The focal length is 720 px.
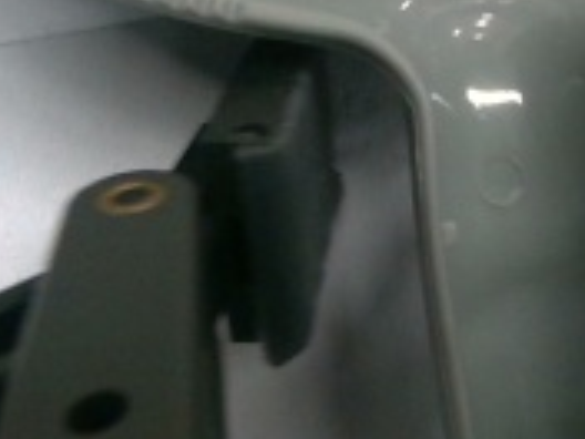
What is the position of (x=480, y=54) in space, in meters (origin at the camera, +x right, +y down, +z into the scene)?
(0.023, -0.021, 0.087)

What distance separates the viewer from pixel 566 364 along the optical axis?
0.076 metres

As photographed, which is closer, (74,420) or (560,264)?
(74,420)

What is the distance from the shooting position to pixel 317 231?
0.081 m

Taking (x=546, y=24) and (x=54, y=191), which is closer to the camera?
(x=546, y=24)

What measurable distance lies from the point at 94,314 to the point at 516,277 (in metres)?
0.044

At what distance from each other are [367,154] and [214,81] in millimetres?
24

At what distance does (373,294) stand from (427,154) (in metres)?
0.032

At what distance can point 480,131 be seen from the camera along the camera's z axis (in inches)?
3.29

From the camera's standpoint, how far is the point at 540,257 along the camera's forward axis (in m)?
0.079

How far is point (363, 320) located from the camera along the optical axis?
107 mm

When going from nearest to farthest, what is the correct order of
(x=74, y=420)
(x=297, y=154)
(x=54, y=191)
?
(x=74, y=420) → (x=297, y=154) → (x=54, y=191)

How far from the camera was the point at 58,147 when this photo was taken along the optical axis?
107 mm

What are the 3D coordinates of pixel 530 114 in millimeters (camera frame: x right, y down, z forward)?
(29, -13, 83)

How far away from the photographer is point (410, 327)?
107 mm

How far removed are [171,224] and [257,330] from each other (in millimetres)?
20

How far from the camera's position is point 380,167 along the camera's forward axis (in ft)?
0.341
